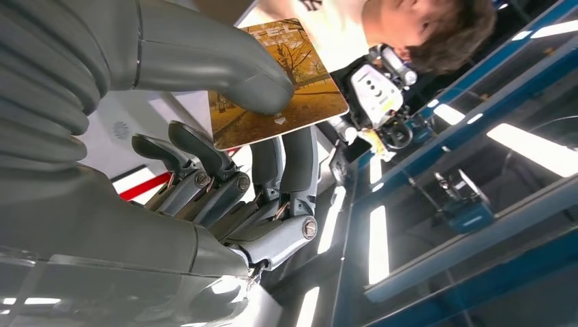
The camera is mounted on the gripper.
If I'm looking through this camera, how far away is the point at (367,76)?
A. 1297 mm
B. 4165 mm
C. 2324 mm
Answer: C
